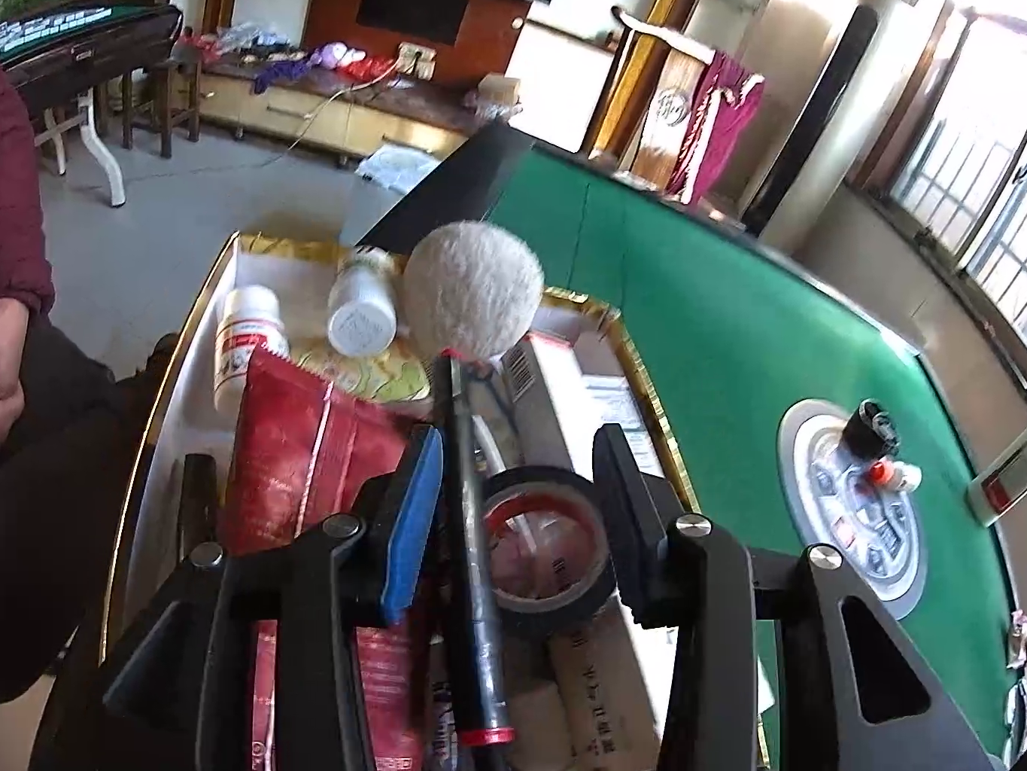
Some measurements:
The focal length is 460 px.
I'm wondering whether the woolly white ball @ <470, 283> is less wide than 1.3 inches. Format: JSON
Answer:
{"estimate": false}
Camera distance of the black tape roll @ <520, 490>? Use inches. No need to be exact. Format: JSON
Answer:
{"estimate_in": 6}
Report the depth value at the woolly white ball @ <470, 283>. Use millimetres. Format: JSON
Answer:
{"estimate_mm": 184}
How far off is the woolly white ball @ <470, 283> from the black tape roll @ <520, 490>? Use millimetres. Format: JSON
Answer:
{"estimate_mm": 83}
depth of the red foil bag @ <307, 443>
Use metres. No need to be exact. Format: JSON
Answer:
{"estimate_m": 0.12}
